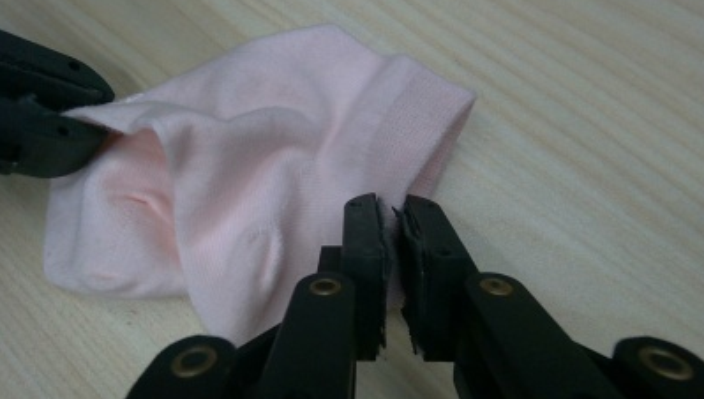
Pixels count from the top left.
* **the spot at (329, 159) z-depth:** 96 mm
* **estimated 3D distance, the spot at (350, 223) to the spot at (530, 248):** 63 mm
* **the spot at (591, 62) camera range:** 130 mm
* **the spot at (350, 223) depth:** 81 mm
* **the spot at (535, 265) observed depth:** 112 mm
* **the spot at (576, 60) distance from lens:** 130 mm
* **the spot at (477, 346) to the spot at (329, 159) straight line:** 54 mm
